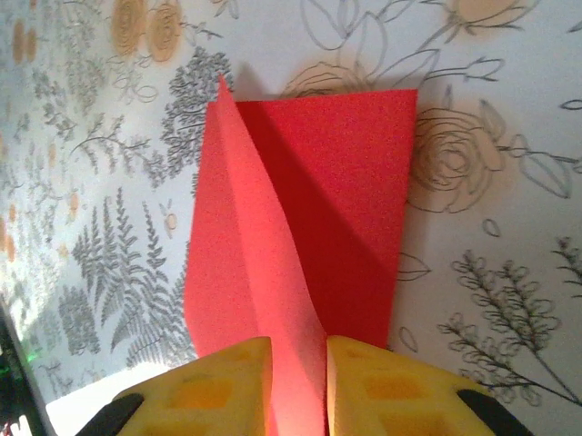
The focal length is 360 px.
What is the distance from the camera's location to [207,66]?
0.486 ft

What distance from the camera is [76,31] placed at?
0.773ft

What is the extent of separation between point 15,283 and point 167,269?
0.959ft

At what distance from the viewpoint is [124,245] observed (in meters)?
0.202

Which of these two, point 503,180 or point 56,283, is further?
point 56,283

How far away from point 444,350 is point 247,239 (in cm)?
7.3

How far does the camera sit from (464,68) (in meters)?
0.085

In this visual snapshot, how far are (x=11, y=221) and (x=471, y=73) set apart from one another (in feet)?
1.426

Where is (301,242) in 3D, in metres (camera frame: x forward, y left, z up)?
(0.110, -0.002, -0.008)

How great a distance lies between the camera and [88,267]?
23.5 centimetres

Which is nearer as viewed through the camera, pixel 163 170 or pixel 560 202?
pixel 560 202

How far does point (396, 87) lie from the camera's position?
0.097 metres

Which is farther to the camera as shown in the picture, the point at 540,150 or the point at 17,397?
the point at 17,397

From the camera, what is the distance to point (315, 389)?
109mm

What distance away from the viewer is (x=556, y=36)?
0.242ft

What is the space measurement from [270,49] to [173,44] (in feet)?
0.213

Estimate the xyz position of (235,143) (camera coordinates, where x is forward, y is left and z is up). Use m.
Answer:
(0.127, 0.021, 0.026)

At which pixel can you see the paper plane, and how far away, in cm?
(309, 209), 10.9 cm
